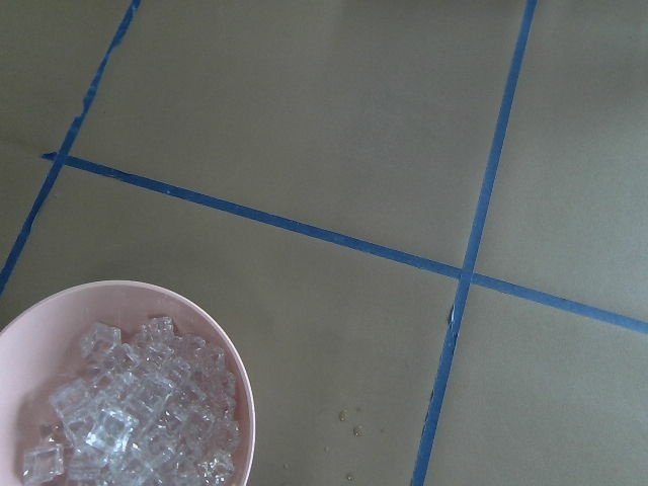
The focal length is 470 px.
Input: Tell me whether pixel (x=140, y=303) is closer to the camera than pixel (x=259, y=62).
Output: yes
Input: Tell me whether pixel (x=253, y=234) is closer to the camera than pixel (x=146, y=454).
Output: no
Input: Tell me whether pixel (x=145, y=302) is closer to the camera than pixel (x=386, y=337).
Output: yes
